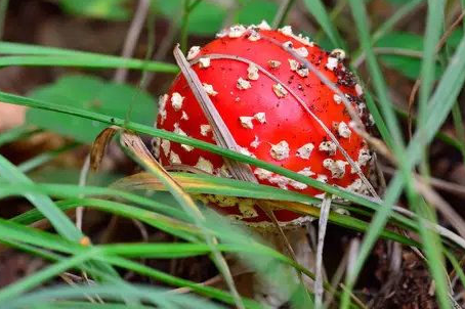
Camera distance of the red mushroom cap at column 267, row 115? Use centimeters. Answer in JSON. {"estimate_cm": 28.9}
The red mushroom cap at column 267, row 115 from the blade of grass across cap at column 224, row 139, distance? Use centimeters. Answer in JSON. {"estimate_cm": 1.5}
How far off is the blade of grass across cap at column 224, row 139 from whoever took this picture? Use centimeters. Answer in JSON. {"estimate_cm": 28.6}
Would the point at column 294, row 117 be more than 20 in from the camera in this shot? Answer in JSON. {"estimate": false}
